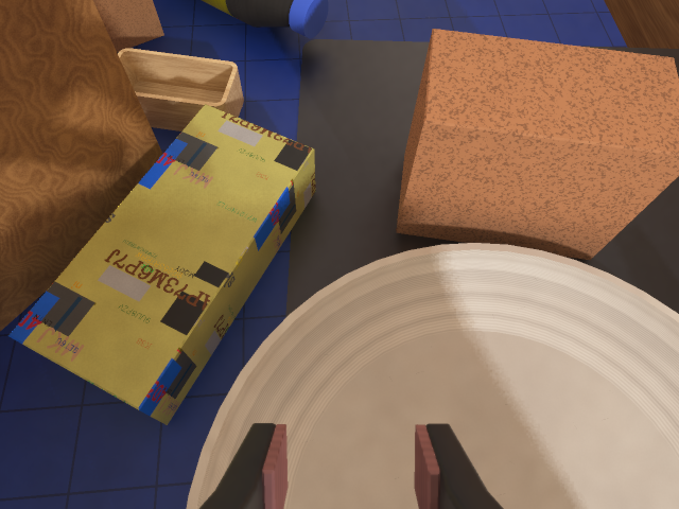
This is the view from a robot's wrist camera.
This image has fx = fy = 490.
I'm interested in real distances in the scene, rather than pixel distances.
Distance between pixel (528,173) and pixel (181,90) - 24.3 centimeters
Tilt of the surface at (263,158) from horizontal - 0°
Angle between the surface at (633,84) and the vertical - 90°
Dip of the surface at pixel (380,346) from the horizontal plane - 20°
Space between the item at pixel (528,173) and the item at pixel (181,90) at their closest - 11.7 centimeters
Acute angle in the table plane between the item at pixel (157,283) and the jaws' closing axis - 64°
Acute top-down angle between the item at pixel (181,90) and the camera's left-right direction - 9°
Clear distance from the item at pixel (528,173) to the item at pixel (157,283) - 5.3 centimeters
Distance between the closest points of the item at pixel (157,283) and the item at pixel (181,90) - 1.2 centimeters
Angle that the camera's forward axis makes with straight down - 28°
